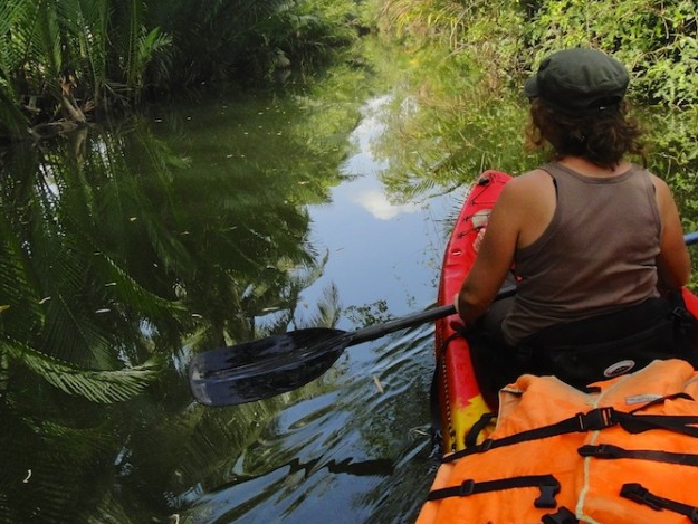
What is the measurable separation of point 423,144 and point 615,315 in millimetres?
6945

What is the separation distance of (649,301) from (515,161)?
544 cm

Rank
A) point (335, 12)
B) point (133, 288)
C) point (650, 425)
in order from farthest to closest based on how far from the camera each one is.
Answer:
point (335, 12)
point (133, 288)
point (650, 425)

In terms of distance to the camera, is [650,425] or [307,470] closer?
[650,425]

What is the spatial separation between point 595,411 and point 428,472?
4.14 ft

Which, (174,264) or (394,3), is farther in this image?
(394,3)

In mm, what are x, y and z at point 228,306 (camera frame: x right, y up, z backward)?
(-744, -276, -4494)

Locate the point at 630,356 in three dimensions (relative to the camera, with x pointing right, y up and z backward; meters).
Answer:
(0.82, -0.28, -2.12)

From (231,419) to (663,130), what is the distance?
252 inches

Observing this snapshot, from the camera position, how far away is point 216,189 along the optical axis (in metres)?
7.32

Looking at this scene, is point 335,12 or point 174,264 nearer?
point 174,264

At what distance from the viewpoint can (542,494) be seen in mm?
1475

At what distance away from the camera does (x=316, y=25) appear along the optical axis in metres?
23.3

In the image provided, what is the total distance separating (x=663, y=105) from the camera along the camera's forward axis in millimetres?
9241

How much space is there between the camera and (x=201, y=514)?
2.64m

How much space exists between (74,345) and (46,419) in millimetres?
757

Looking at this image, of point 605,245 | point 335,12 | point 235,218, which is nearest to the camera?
point 605,245

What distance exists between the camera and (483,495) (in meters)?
1.59

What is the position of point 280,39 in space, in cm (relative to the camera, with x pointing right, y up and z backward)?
(-186, 608, -1987)

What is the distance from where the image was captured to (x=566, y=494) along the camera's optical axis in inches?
56.7

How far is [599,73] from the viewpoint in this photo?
75.7 inches

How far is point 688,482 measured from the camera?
1.38m

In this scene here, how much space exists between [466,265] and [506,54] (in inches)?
390
